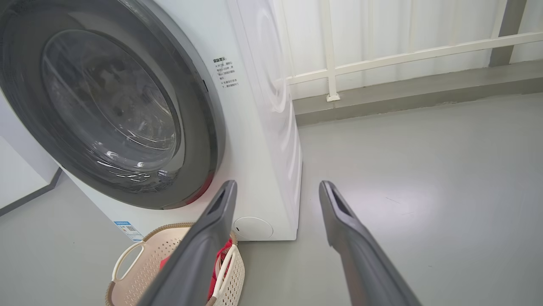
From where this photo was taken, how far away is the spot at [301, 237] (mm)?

580 mm from the camera.

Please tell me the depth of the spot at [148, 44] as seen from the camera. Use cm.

I'd say 29.4 cm.

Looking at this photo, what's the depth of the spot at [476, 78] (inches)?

About 36.7 in from the camera.

